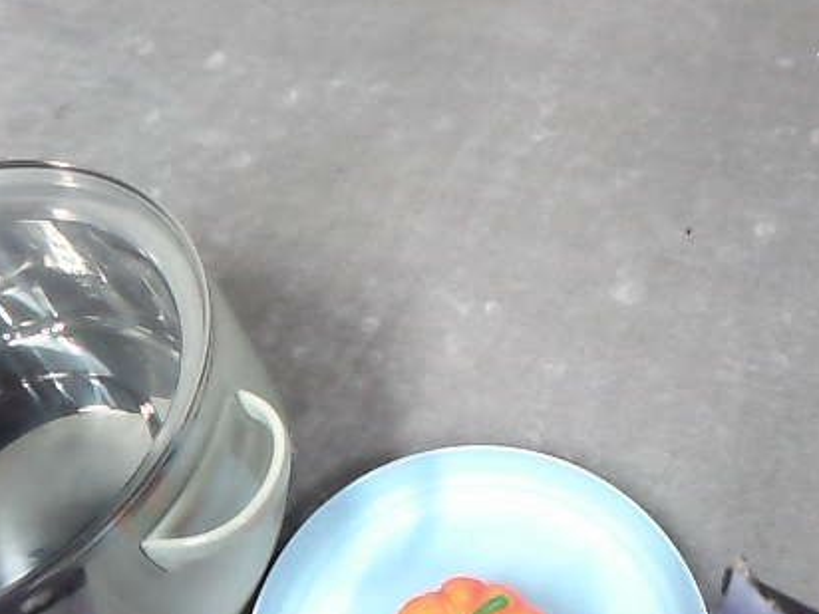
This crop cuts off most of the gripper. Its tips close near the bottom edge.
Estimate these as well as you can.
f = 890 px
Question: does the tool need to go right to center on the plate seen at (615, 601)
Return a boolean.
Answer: true

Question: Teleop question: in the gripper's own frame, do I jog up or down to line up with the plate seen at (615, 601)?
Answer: Shift down.

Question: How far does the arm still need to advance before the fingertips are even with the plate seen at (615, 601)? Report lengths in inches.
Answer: Around 9.1 inches to go.

